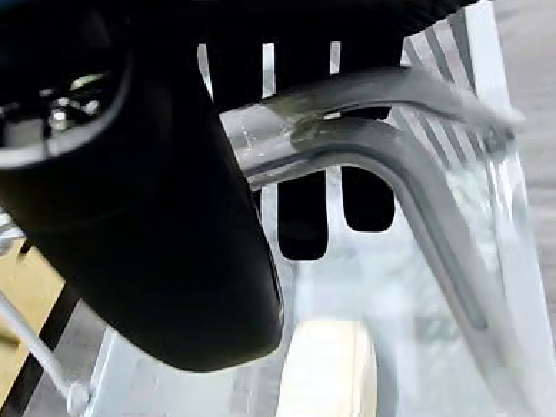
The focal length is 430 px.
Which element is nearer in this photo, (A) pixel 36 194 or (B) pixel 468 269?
(A) pixel 36 194

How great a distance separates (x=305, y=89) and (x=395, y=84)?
0.058ft

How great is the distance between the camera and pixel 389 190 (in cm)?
11.8

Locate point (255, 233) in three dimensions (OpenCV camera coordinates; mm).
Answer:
(-4, 4, 76)

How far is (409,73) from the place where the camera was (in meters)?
0.085

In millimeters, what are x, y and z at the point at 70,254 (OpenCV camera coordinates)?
(-30, 7, 63)

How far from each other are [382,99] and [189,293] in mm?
52

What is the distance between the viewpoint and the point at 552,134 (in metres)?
0.750

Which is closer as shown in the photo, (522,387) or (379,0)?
(379,0)

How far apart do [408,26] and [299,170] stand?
0.033 meters

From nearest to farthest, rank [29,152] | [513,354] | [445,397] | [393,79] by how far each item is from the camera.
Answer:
[29,152], [393,79], [513,354], [445,397]

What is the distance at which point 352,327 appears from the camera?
1.105 ft

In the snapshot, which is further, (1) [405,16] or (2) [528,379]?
(2) [528,379]

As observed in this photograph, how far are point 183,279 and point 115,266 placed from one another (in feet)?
0.035

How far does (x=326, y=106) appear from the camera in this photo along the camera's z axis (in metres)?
0.085

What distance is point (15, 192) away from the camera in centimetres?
5.6

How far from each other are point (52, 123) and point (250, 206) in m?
0.034

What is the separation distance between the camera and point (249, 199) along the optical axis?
75 mm

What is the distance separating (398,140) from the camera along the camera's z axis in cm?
8.4

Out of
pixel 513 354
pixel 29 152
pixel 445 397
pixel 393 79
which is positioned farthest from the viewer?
pixel 445 397

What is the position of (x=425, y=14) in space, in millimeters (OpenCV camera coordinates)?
(23, -30, 65)

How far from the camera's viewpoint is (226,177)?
6.7cm
